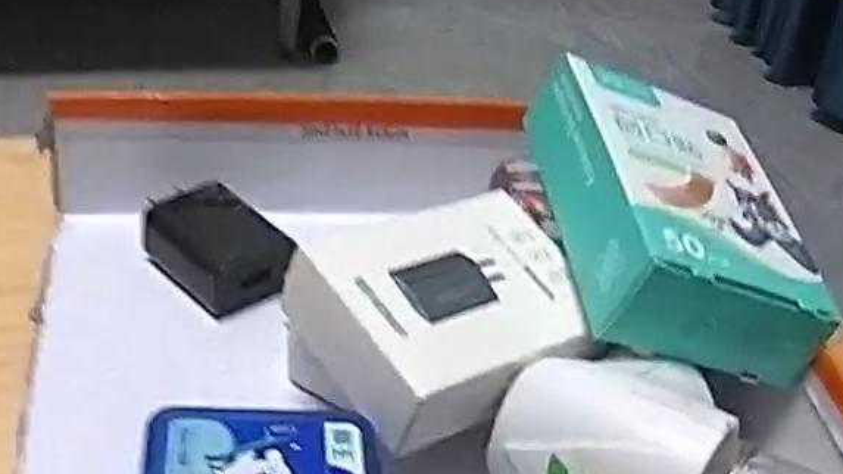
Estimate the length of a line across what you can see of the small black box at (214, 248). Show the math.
Actual size ~ 3.6 cm
Edge pixels: (180, 287), (251, 207)
Size in pixels = sqrt((251 - 180)**2 + (287 - 207)**2) = 107 px
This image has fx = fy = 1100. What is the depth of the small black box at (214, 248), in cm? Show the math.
Depth = focal length * actual size / size in pixels = 1100 * 3.6 / 107 = 37.0 cm
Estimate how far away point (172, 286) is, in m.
0.367
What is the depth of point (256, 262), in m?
0.353
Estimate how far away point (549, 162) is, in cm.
33.4
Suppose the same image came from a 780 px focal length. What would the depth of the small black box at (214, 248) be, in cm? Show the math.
Depth = focal length * actual size / size in pixels = 780 * 3.6 / 107 = 26.2 cm
